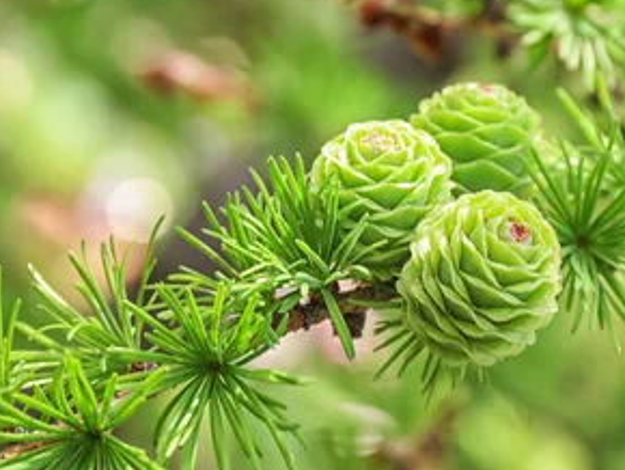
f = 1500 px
Looking at the picture, what's the actual width of the green larch cone at (479, 279)? Answer: Looks like 0.024 m.
